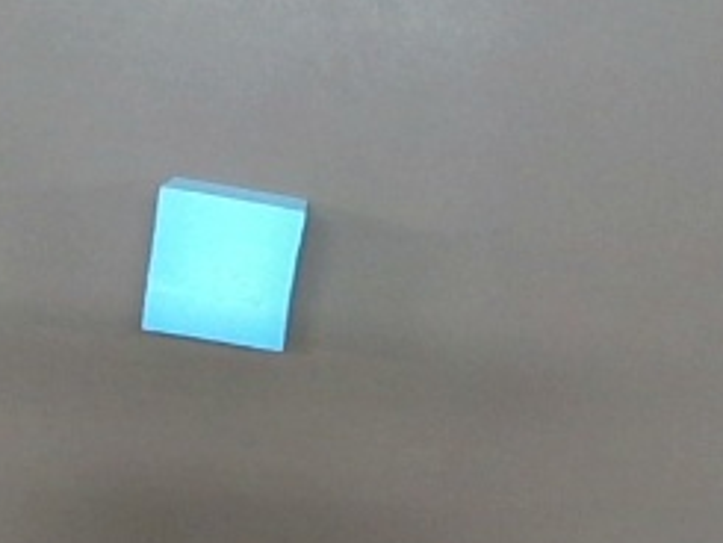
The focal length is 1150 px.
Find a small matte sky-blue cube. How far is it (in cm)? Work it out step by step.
Position in the image: (219, 275)
Endpoints: (210, 341), (235, 187)
Apparent size = sqrt((235 - 210)**2 + (341 - 187)**2) = 156 px
Physical size ~ 6.5 cm
Distance from the camera = focal length * physical size / apparent size = 1150 * 6.5 / 156 = 47.9 cm
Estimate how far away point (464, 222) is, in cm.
52.8
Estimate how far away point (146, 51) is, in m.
0.51
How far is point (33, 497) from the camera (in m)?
0.55
